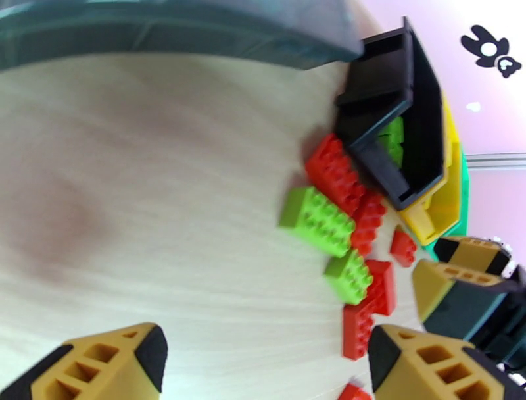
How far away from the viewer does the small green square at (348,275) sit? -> approx. 0.221 meters
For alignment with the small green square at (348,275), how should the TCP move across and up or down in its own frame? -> 0.069 meters right, 0.070 meters down
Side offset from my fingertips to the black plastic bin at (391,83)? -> 0.105 meters right
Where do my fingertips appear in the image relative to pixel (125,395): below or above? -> above
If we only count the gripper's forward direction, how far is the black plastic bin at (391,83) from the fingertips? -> approx. 0.163 meters
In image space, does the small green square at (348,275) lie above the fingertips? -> yes
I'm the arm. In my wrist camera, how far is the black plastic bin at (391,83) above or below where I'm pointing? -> 0.085 meters up
